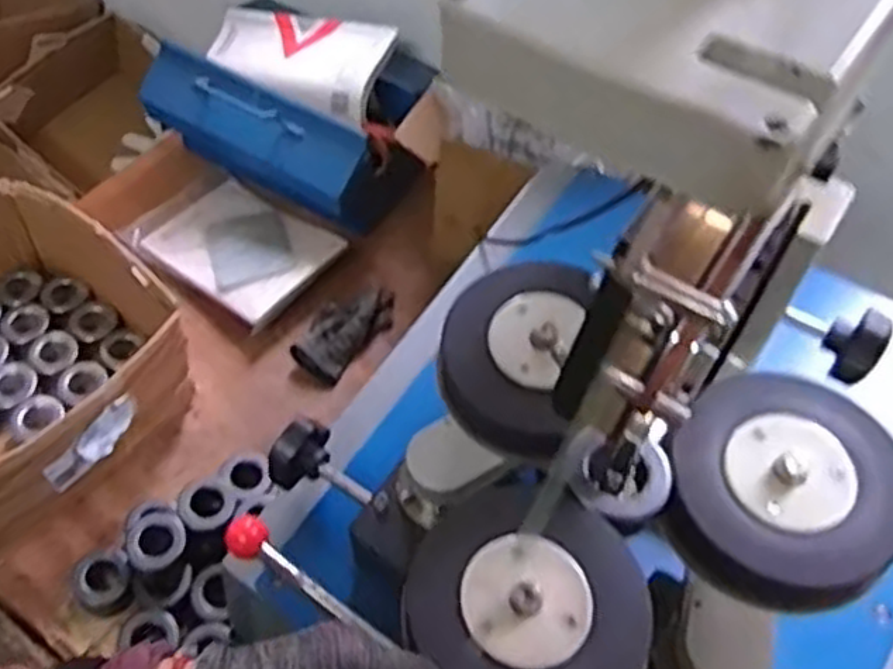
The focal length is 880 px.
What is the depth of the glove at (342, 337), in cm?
113.0
